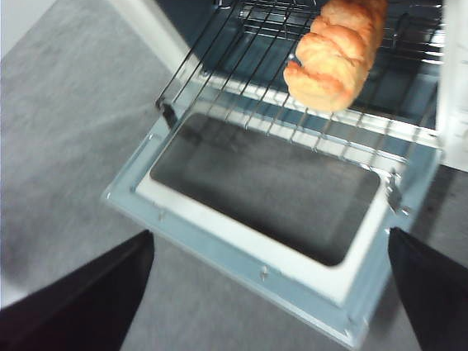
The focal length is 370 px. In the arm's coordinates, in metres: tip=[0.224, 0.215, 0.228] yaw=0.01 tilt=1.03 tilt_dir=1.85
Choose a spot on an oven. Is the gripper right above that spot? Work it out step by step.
Oven: pixel (285, 193)
Where the gripper would land: (380, 338)
Offset right in the picture: about -0.070 m
Offset up in the picture: about 0.130 m
Picture right, in the arm's axes = (cos(yaw), sin(yaw)) = (cos(0.01), sin(0.01)) = (1.000, 0.010)
Picture up, in the arm's axes = (-sin(yaw), cos(yaw)) = (-0.010, 1.000)
Move = offset right * picture right + offset up * picture up = -0.070 * (1.000, 0.010) + 0.130 * (-0.010, 1.000) = (-0.071, 0.129) m
New position = tip + move = (0.224, 0.215) + (-0.071, 0.129) = (0.153, 0.344) m
Length of the move = sqrt((-0.071)^2 + 0.129^2) = 0.147 m
Lined up (within 0.02 m)? 0.147 >= 0.02, so no
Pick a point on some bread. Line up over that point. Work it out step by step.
Bread: pixel (336, 54)
Where the gripper would land: (380, 338)
Offset right in the picture: about 0.016 m, ignoring height (the point only appears left of the landing spot because of the viewpoint)
Offset up in the picture: about 0.170 m
Picture right, in the arm's axes = (cos(yaw), sin(yaw)) = (cos(0.01), sin(0.01)) = (1.000, 0.010)
Picture up, in the arm's axes = (-sin(yaw), cos(yaw)) = (-0.010, 1.000)
Move = offset right * picture right + offset up * picture up = 0.016 * (1.000, 0.010) + 0.170 * (-0.010, 1.000) = (0.014, 0.170) m
New position = tip + move = (0.224, 0.215) + (0.014, 0.170) = (0.238, 0.385) m
Length of the move = sqrt(0.014^2 + 0.170^2) = 0.171 m
Lined up to begin with (within 0.02 m)? 0.171 >= 0.02, so no
